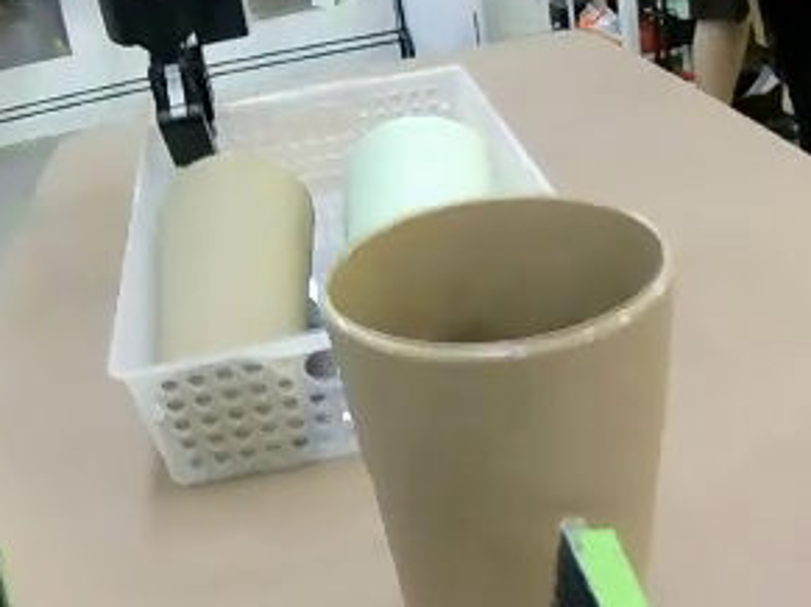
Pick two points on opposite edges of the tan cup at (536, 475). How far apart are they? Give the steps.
Actual span ≈ 7.1 cm
Edge pixels: (381, 517), (659, 443)
Apparent span = sqrt((659 - 381)^2 + (517 - 443)^2) = 288 px
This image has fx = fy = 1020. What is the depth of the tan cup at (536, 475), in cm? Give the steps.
Depth = focal length * actual span / apparent span = 1020 * 7.1 / 288 = 25.1 cm
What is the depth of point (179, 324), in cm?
43.9
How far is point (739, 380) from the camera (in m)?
0.43
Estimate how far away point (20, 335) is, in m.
0.64
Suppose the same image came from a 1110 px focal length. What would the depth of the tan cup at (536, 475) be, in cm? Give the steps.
Depth = focal length * actual span / apparent span = 1110 * 7.1 / 288 = 27.4 cm
